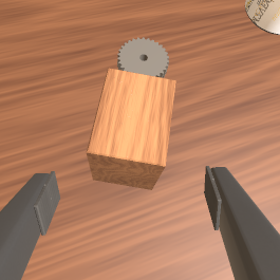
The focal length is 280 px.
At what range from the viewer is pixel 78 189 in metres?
0.211

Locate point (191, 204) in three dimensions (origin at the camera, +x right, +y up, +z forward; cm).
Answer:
(3.9, -4.8, 21.4)

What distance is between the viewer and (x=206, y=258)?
20.1 centimetres

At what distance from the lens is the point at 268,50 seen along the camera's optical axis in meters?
0.279

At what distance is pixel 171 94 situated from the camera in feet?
0.575

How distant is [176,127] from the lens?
23.7cm

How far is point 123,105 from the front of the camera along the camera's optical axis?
6.68 inches

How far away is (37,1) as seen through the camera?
0.906ft

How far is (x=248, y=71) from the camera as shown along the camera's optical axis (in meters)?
0.266

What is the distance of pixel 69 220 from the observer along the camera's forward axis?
0.665 ft
